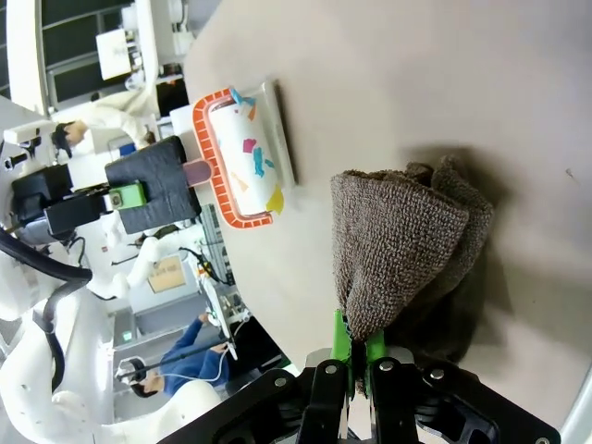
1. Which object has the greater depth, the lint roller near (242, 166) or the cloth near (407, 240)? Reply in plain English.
In this photo, of the lint roller near (242, 166) and the cloth near (407, 240), the more distant one is the lint roller.
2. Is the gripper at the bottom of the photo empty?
No, it's holding a cloth
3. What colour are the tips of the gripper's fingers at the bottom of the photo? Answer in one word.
Green
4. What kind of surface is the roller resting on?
A plain beige tabletop
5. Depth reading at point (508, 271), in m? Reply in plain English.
Point (508, 271) appears at a camera distance of 0.139 m.
